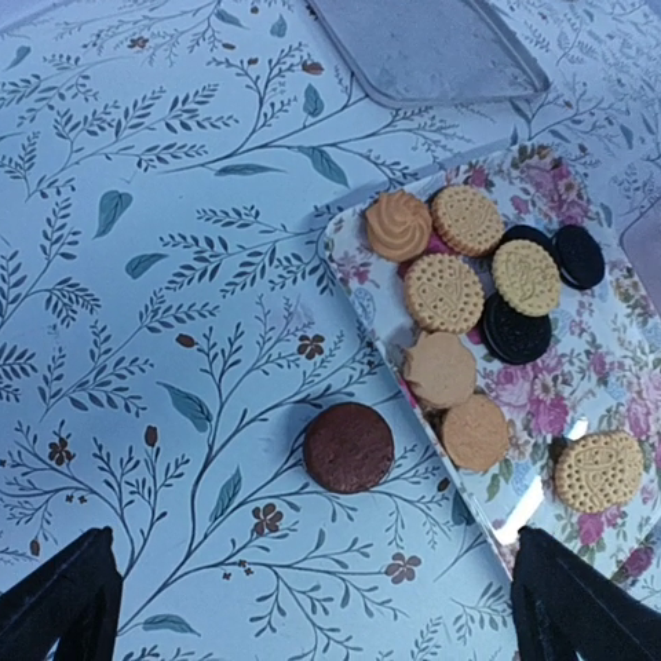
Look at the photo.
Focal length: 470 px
Query: What would the camera-frame (x right, y down, z forward) coordinates of the golden cookie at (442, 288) be, in centimetres, if you shifted the origin to the gripper's fingertips?
Result: (7.0, -7.1, 15.7)
